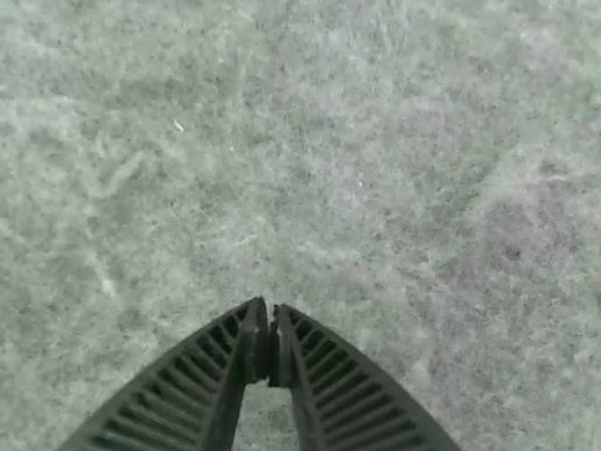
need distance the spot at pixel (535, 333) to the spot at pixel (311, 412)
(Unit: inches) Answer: 3.5 in
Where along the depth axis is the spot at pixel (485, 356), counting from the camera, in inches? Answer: 5.8 in
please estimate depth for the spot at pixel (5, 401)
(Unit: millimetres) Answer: 127 mm
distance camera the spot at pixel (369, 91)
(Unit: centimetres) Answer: 15.6 cm
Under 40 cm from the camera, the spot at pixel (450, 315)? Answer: Yes
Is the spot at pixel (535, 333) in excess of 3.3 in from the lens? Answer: Yes
